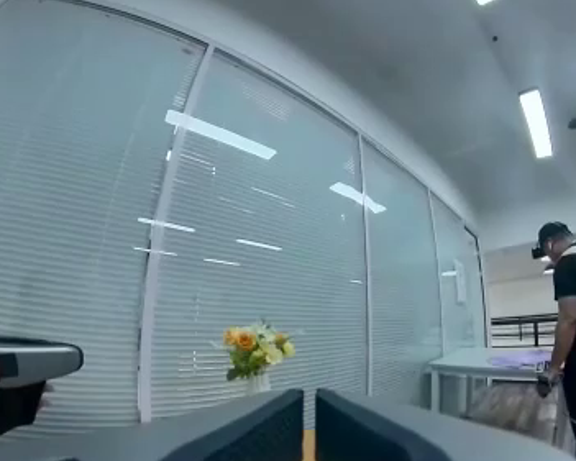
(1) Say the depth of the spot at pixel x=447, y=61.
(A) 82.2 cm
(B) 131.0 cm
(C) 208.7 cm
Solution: (C) 208.7 cm
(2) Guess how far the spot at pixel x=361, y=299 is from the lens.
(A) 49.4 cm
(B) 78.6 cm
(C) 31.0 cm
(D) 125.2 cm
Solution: (D) 125.2 cm
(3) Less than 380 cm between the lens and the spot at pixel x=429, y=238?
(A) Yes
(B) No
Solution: (A) Yes
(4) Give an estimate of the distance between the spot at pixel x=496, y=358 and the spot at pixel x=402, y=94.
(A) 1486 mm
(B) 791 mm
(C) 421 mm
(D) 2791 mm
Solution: (D) 2791 mm
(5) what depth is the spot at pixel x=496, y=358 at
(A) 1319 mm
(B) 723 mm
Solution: (A) 1319 mm
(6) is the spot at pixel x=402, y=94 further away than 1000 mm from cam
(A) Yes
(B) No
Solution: (A) Yes
